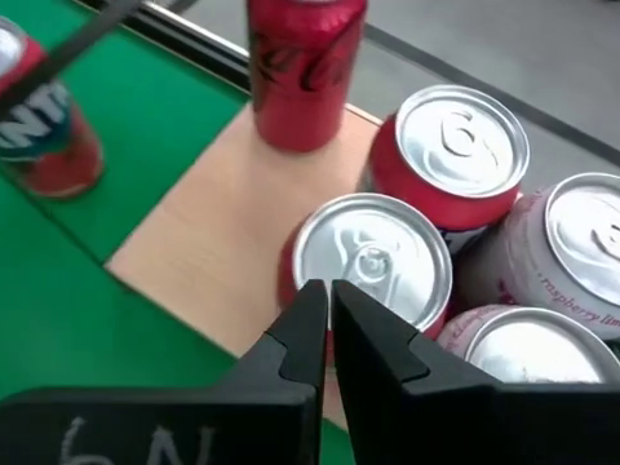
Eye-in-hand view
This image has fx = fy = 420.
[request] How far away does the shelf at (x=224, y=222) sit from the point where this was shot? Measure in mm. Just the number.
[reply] 275
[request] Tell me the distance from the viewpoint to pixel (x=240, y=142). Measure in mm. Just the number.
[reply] 300
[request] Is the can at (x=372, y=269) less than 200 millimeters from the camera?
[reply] yes
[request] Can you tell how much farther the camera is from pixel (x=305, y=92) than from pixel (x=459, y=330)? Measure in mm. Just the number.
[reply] 97
